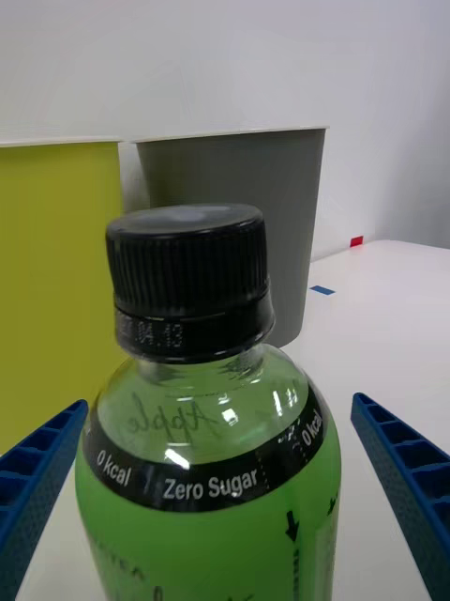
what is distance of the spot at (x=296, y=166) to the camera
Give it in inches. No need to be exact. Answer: 14 inches
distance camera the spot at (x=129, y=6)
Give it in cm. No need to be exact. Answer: 40 centimeters
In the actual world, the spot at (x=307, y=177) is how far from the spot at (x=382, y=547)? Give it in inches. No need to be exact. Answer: 12 inches
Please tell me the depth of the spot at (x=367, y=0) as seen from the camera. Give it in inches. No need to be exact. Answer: 23 inches
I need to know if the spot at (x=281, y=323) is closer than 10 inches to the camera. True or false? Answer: false
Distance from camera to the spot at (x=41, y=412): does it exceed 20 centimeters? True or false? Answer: true
